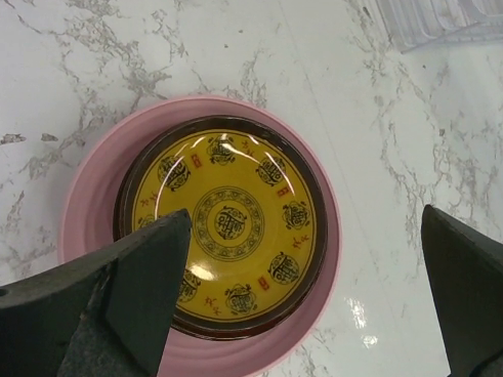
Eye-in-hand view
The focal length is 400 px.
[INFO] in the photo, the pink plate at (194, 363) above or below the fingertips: below
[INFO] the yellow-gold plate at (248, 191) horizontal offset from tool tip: left: 1.7in
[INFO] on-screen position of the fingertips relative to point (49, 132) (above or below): below
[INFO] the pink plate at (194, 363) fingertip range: 6.5in
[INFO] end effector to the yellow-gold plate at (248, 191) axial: 3.9in
